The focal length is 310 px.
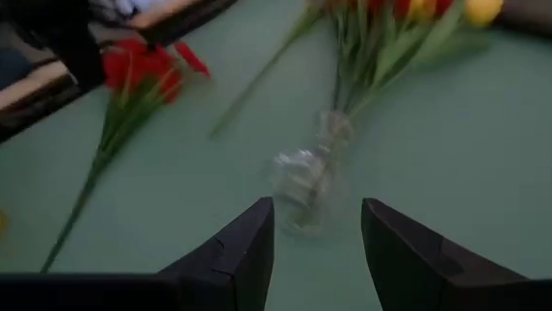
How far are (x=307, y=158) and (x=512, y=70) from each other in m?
0.22

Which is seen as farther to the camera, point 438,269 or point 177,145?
point 177,145

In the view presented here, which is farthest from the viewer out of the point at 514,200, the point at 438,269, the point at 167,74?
the point at 167,74

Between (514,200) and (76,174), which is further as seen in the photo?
(76,174)

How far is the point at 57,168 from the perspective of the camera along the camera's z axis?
0.37 m

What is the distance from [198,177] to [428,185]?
0.21 metres

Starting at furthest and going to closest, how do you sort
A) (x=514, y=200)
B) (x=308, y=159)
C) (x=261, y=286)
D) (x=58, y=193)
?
(x=58, y=193) > (x=308, y=159) > (x=514, y=200) > (x=261, y=286)

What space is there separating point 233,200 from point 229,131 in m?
0.09

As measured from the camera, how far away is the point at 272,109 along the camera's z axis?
0.34 meters

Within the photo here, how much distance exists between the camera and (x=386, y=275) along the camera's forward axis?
84 millimetres

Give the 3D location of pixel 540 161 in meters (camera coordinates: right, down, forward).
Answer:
(0.209, 0.005, 0.235)

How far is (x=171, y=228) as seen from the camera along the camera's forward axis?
28.3cm

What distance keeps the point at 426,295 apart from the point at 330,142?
0.767 feet

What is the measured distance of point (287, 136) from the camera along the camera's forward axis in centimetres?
31.5

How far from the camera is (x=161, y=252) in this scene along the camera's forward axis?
0.888 ft

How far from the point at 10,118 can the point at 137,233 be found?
0.933ft

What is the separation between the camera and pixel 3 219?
0.34m

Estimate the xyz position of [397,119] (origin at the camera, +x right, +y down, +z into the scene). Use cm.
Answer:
(11.6, -3.4, 29.4)

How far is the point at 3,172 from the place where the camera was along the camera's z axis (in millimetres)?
386

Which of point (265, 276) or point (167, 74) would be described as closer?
point (265, 276)

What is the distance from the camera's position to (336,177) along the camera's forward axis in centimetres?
27.3

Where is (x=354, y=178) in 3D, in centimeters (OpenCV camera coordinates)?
(6.8, 2.0, 26.8)

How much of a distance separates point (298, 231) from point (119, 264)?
157 millimetres
